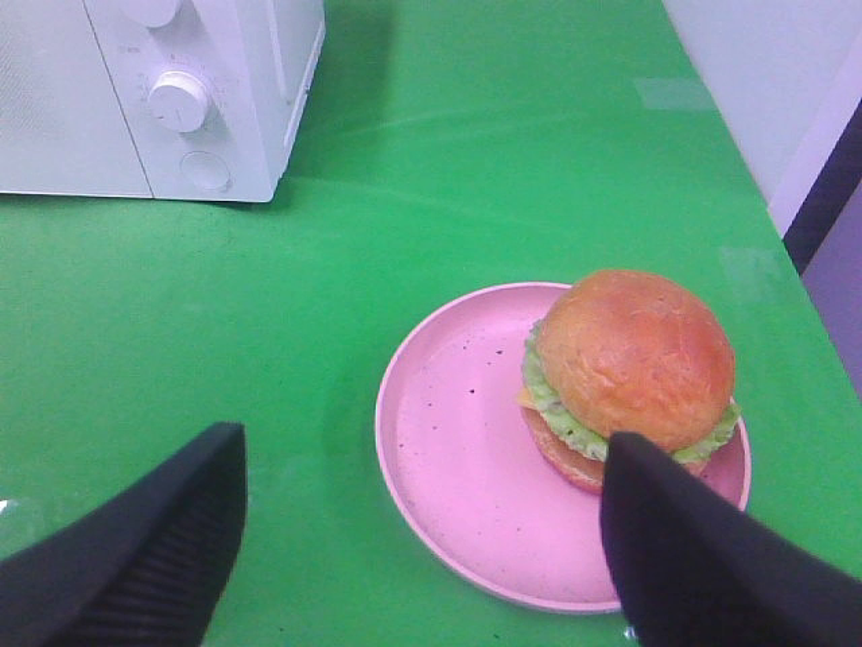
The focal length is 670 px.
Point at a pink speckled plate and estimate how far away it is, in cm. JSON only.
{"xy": [451, 452], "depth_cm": 40.1}
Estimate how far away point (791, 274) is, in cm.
51.0
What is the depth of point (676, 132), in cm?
62.2
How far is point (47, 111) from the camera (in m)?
0.47
